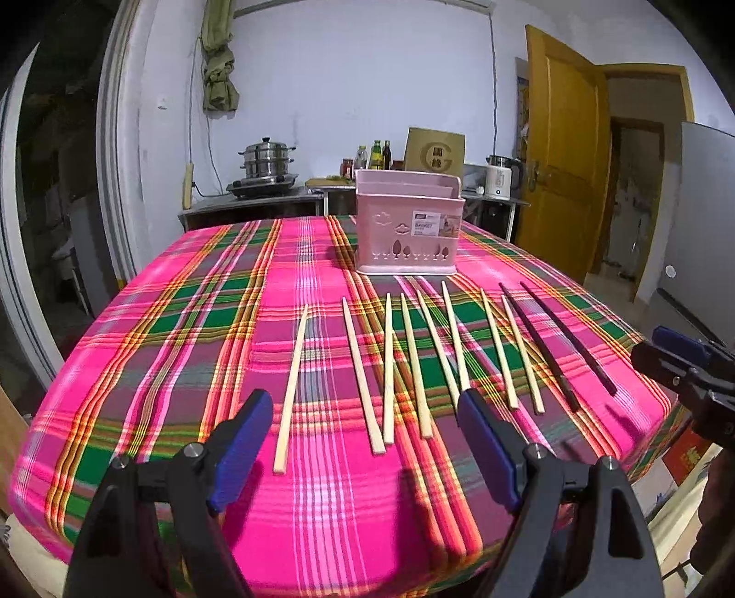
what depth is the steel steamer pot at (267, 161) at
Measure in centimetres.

It's about 120.7 centimeters away.

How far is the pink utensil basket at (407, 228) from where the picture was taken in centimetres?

It's 35.4 centimeters away.

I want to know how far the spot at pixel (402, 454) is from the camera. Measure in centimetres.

15.7 centimeters from the camera.

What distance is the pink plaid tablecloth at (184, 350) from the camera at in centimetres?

Approximately 23.2 centimeters.

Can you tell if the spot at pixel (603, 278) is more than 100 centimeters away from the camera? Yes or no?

Yes.

